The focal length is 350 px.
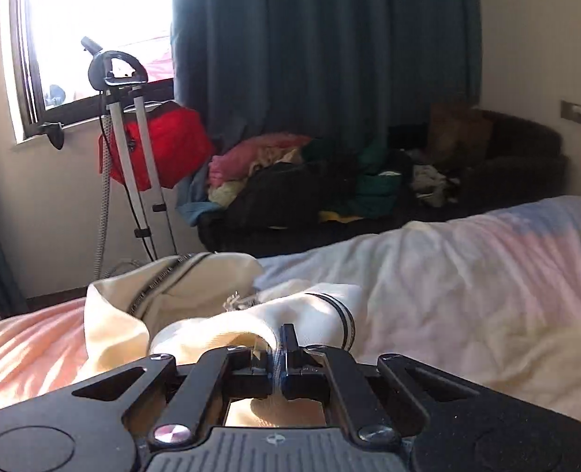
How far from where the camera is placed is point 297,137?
4.606 feet

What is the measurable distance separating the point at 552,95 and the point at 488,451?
182.5 cm

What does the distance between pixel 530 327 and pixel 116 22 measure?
70.07 inches

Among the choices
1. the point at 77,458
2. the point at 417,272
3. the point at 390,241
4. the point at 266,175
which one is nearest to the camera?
the point at 77,458

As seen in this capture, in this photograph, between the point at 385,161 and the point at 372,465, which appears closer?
the point at 372,465

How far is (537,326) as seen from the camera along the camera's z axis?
1.302ft

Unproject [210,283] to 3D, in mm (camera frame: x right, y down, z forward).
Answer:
(-107, 64, 456)

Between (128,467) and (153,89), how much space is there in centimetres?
150.7

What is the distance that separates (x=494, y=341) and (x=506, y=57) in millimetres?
1743

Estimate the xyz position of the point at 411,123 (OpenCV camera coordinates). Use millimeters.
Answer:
(615, -576, 1631)

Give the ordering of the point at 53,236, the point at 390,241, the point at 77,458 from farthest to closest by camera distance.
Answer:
the point at 53,236 > the point at 390,241 > the point at 77,458

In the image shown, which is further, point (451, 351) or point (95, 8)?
point (95, 8)

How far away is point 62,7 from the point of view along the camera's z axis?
3.596 feet

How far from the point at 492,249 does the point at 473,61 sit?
1.586 m

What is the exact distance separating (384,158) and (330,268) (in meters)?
0.806

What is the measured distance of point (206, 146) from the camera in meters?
1.138

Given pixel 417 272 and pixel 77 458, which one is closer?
pixel 77 458

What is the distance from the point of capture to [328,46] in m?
1.374

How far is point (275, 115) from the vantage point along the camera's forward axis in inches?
56.36

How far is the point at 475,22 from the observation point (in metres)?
1.469

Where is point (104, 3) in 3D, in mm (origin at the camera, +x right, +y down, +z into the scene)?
(-834, -1079, 1159)

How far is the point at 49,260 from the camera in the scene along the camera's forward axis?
55.93 inches

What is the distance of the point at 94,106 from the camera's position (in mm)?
1300
